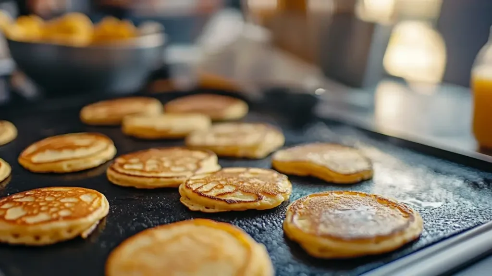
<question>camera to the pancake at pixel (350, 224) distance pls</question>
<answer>That's 44.9 cm.</answer>
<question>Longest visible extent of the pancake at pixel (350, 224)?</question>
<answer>Maybe 9.0 cm.</answer>
